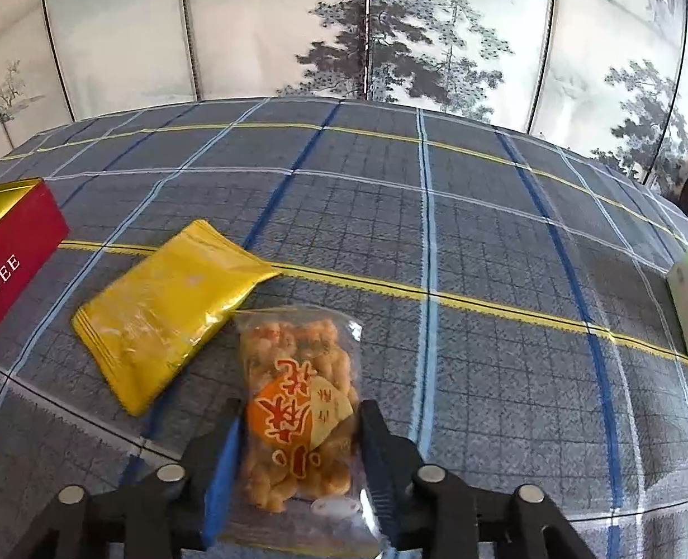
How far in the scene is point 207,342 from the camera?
0.142 m

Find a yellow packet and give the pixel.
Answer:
[172,322]

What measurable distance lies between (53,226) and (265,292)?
0.180 m

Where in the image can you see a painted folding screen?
[356, 14]

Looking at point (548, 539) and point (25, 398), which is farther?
point (25, 398)

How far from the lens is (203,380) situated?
12.9cm

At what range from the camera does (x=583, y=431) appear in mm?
120

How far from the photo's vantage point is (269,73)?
0.800 m

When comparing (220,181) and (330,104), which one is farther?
(330,104)

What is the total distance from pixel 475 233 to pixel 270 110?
299 millimetres

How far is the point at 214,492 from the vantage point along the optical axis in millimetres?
64

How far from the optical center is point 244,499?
0.277 feet

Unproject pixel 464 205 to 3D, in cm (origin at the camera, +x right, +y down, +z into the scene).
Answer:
(9.0, -5.6, 24.1)

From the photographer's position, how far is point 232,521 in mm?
82

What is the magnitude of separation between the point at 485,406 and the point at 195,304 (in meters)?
0.133

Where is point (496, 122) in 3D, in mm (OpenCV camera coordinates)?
(443, -452, 841)

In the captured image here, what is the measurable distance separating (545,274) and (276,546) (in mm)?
208

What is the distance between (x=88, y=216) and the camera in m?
0.216

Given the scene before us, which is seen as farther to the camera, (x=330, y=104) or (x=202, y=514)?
(x=330, y=104)
